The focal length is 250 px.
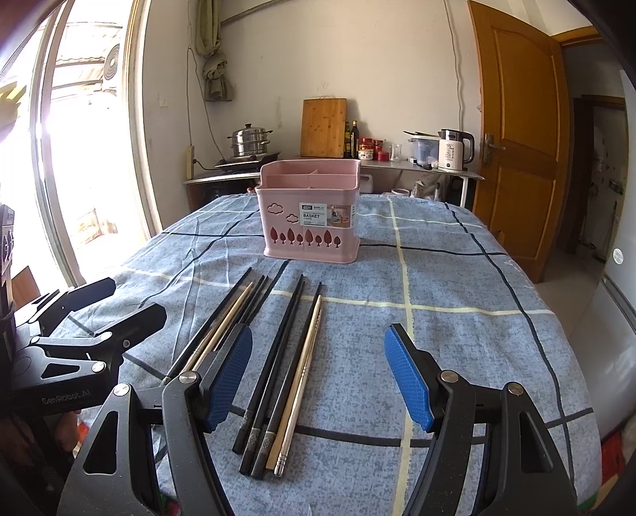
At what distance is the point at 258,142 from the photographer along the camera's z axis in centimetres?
139.4

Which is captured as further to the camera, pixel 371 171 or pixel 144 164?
pixel 371 171

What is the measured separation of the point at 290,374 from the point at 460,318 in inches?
7.49

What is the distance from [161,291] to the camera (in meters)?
0.308

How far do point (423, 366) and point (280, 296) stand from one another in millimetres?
228

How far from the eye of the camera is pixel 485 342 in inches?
7.97

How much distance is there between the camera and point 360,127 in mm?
1482

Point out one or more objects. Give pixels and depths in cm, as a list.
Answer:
- counter (417, 167): 121.5 cm

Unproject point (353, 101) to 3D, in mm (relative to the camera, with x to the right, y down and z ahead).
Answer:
(254, -1139, 1398)

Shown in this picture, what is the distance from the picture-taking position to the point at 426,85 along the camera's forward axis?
1.208 meters

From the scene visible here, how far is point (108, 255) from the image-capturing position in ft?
6.836

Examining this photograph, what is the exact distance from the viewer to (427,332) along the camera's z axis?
226 millimetres

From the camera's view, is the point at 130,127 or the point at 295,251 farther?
the point at 130,127

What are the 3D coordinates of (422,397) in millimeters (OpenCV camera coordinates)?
(35, 44, 68)

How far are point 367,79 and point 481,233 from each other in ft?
4.858

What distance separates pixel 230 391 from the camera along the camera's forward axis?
0.265ft

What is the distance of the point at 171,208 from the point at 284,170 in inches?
52.17

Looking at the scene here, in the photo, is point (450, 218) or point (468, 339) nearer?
point (468, 339)
